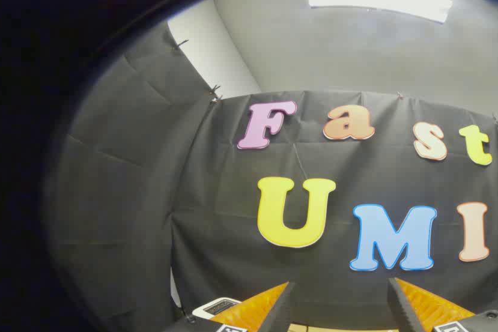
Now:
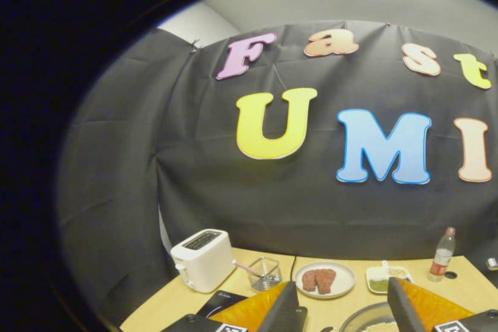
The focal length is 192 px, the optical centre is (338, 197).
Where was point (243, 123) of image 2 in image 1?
[264, 208]
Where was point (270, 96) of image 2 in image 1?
[291, 183]
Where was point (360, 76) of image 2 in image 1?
[374, 166]
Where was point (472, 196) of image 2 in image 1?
[471, 272]
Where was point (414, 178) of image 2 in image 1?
[420, 265]
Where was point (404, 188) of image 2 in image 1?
[410, 273]
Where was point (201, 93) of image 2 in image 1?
[222, 160]
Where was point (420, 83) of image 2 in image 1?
[428, 170]
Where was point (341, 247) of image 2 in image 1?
[351, 323]
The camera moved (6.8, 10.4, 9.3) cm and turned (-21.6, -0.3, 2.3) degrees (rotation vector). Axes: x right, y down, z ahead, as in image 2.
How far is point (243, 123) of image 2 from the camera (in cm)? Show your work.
In image 1: (264, 208)
Lens distortion: too large to triangulate
Depth by eye ≈ 68.1 cm
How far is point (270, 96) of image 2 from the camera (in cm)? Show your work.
In image 1: (291, 183)
Lens distortion: too large to triangulate
Depth by eye ≈ 66.3 cm
